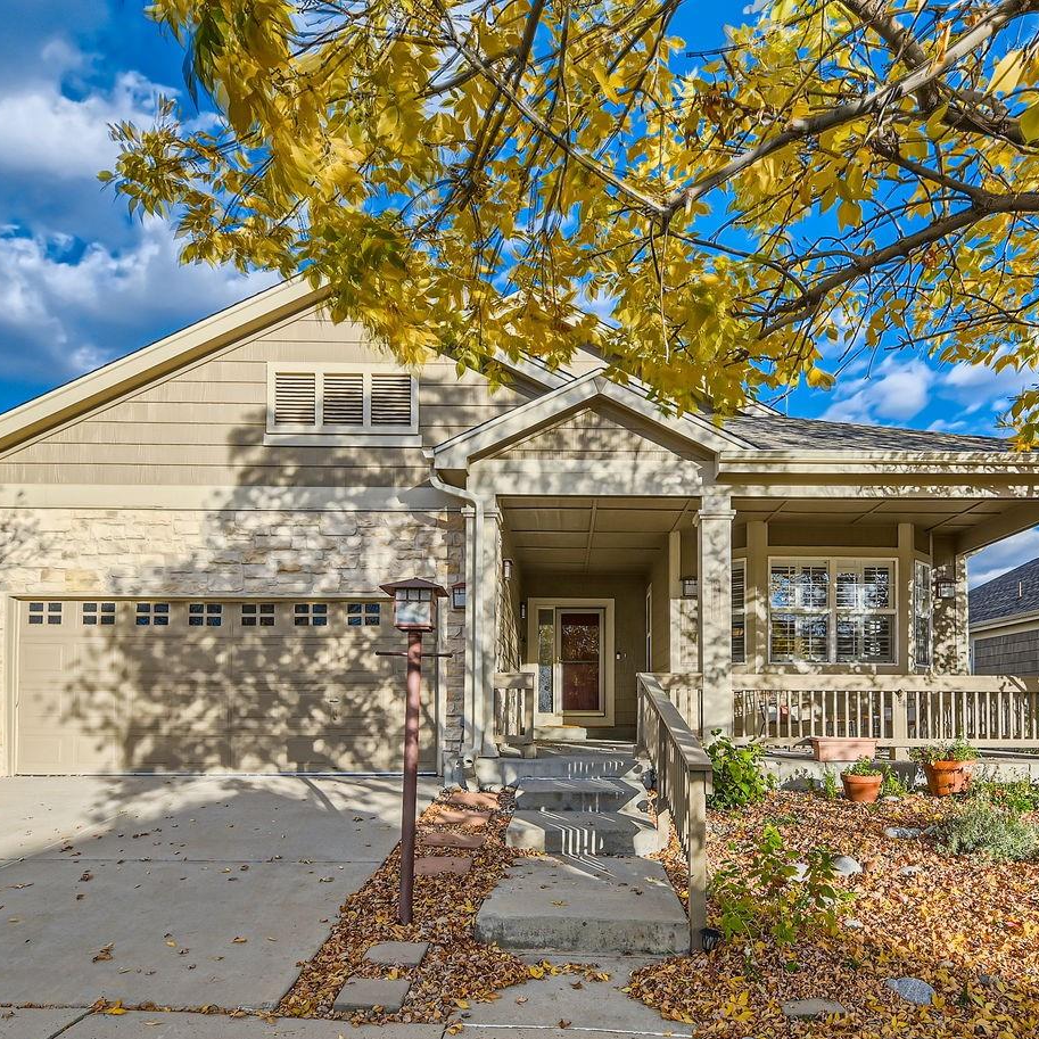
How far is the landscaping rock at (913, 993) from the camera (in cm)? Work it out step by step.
Edges: (885, 980), (934, 998)
True span ≈ 25.2 cm
Span in pixels = sqrt((934 - 885)^2 + (998 - 980)^2) = 52 px
Focal length ≈ 830 px
Distance from the camera = focal length * true span / span in pixels = 830 * 25.2 / 52 = 402.2 cm
